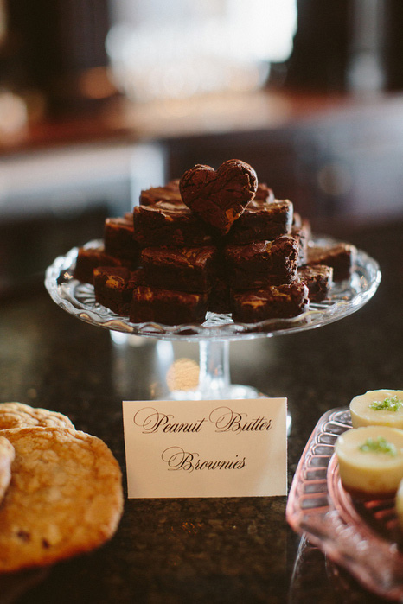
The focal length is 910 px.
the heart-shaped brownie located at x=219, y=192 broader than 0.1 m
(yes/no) No.
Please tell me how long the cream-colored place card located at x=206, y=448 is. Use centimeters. Approximately 10.0 cm.
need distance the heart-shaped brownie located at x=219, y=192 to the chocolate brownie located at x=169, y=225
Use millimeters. Approximately 43 mm.
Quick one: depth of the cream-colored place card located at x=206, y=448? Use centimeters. Approximately 57.0 cm.
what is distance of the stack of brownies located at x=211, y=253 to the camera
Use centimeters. Approximately 62.0 cm.
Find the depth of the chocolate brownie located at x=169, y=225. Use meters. Approximately 0.623 m.
